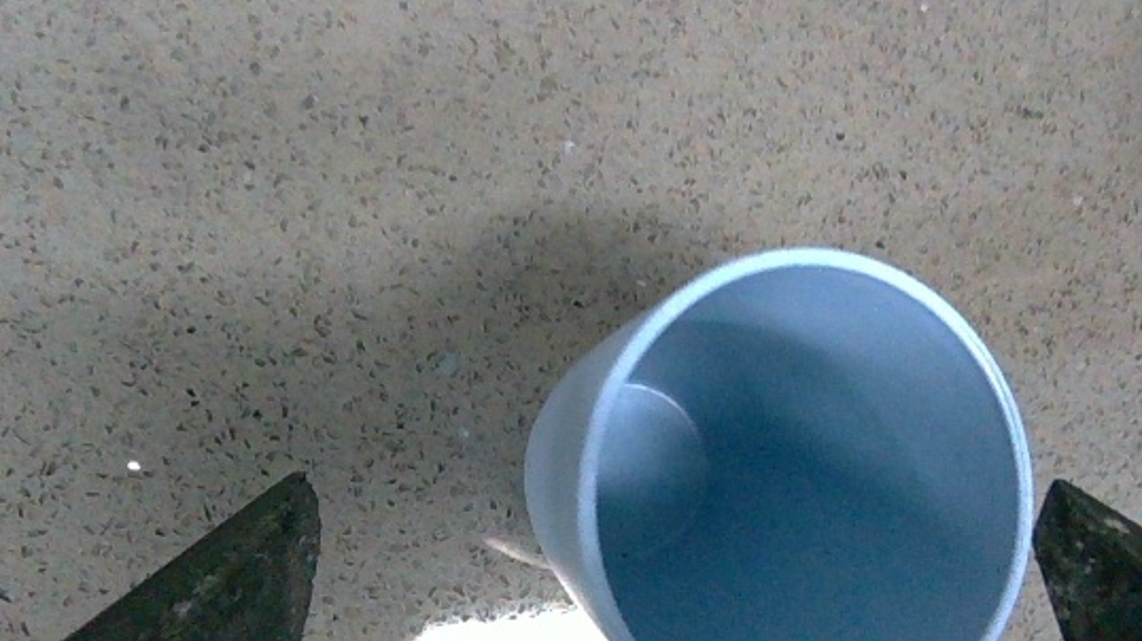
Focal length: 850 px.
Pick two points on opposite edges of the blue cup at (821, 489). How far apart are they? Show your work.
Physical size ≈ 7.1 cm
Opposite edges: (609, 638), (997, 367)
Size in pixels = √((997 - 609)² + (638 - 367)²) = 473 px
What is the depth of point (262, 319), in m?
0.210
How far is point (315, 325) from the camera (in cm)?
21.3
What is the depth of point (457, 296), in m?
0.224
